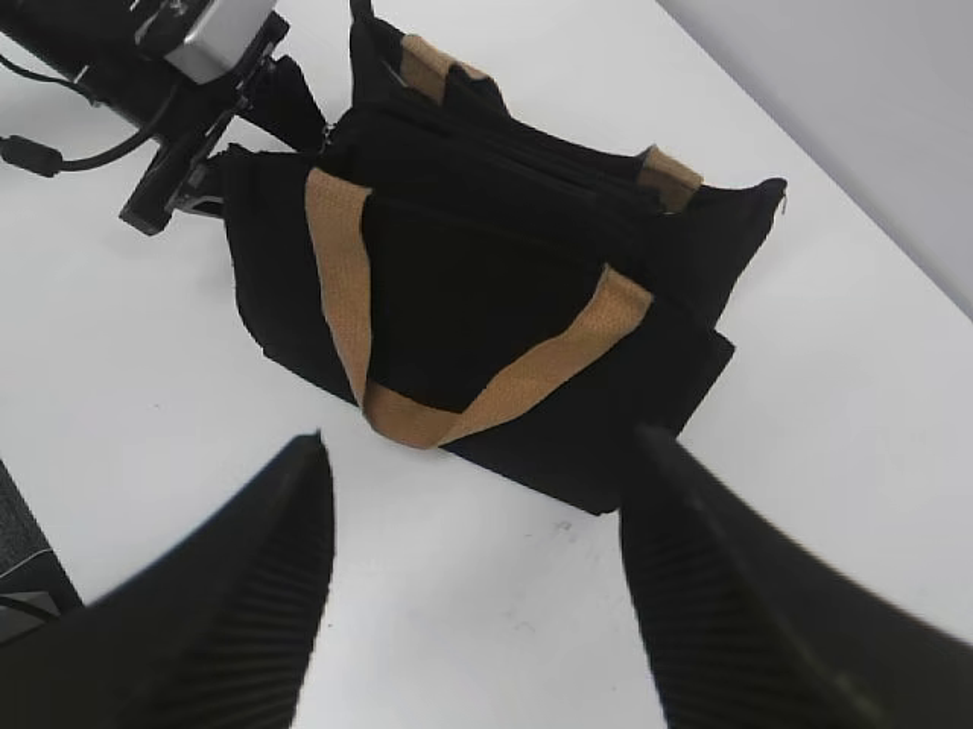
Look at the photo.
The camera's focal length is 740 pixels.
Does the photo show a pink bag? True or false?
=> false
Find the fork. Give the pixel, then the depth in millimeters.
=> I can't see the fork here.
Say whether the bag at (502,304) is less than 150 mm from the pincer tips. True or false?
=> false
